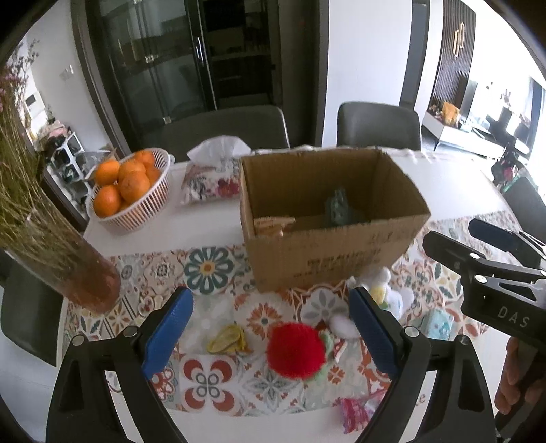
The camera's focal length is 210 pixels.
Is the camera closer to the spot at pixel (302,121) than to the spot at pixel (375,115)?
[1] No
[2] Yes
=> 1
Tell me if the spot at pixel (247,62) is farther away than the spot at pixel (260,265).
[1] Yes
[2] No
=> 1
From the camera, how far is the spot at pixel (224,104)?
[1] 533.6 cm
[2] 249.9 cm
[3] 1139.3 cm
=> 2
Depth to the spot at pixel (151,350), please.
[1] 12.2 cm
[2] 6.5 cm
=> 2
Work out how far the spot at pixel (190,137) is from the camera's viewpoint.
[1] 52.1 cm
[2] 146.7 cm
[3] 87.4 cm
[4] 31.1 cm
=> 1
